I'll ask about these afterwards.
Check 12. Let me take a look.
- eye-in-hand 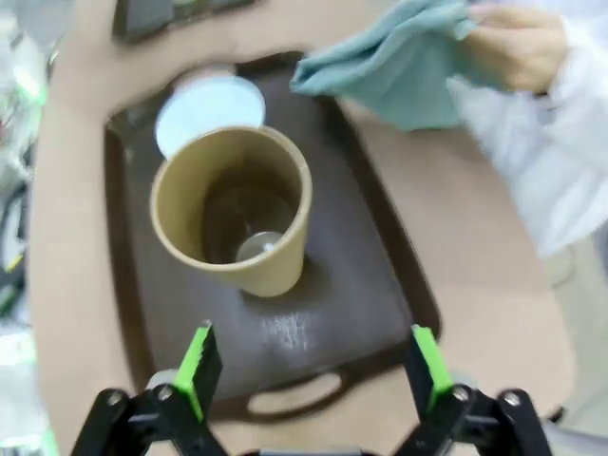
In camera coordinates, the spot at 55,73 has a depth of 0.465 meters.
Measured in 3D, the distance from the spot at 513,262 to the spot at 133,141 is 0.463 meters.
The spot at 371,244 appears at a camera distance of 0.327 meters.
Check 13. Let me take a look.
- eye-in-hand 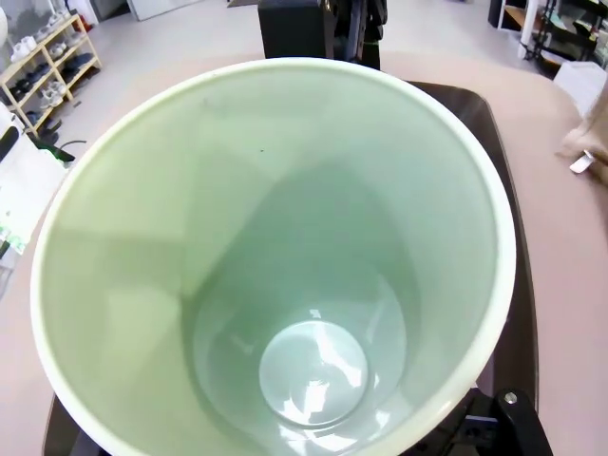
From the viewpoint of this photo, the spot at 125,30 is 2.931 meters away.
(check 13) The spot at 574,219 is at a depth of 0.219 meters.
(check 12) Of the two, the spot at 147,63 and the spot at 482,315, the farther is the spot at 147,63.
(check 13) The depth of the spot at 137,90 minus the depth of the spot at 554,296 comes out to 0.202 meters.
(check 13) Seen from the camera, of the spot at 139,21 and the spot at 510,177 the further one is the spot at 139,21.
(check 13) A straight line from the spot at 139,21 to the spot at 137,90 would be 3.826 meters long.
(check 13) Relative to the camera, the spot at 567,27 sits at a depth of 1.392 meters.
